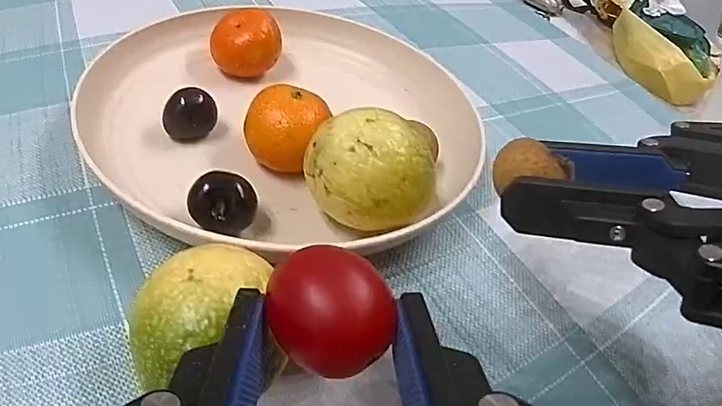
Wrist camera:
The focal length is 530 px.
**Toward the red tomato at (326,306): does the cream plate at (341,60) go closer to the camera or farther from the camera?**
closer

**Left or right: which way does the cream plate at (341,60) travel to reach the yellow bag at (649,56) in this shot?**
right

**Assess: is the red tomato at (326,306) too wide for a finger spread of 10 millimetres? Answer yes or no.**
yes

**Direction check: does moving the yellow bag at (649,56) to the red tomato at (326,306) mean going left or right in the image?**
left

**Going by the picture alone, is the red tomato at (326,306) up or down from the yellow bag at (649,56)? One word.**
down

